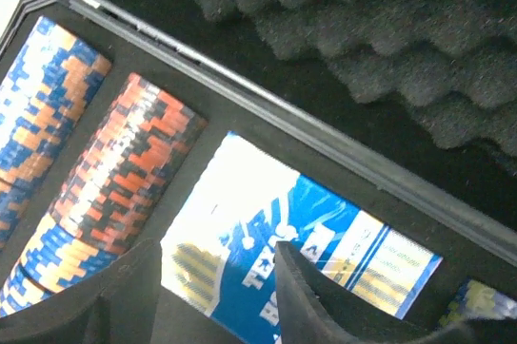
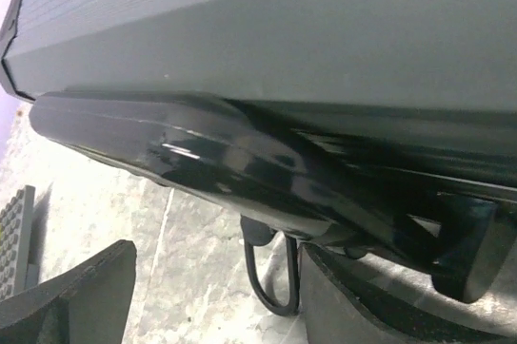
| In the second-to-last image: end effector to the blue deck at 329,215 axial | 0.01 meters. |
